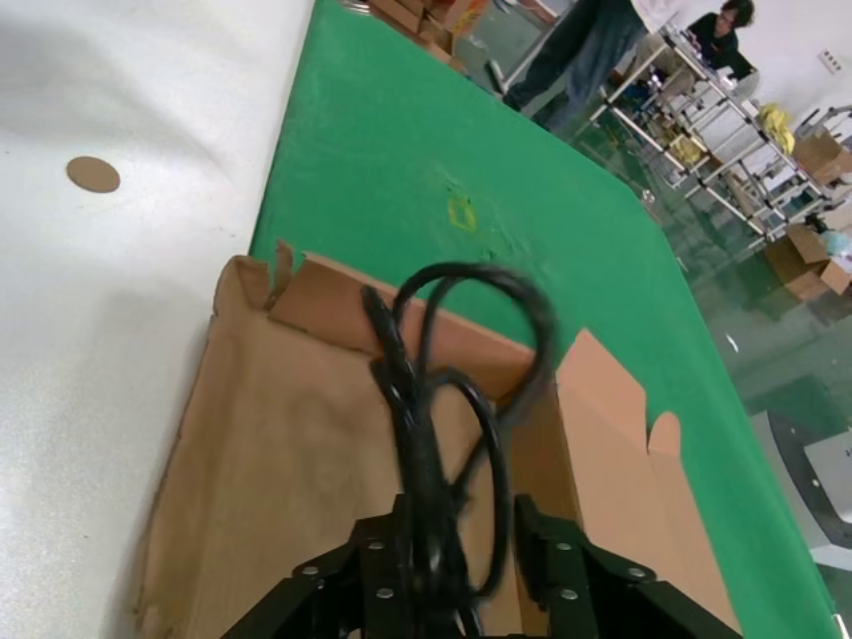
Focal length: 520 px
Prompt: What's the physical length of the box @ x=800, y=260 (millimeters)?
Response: 599

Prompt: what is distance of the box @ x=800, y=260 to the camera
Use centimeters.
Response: 452.2

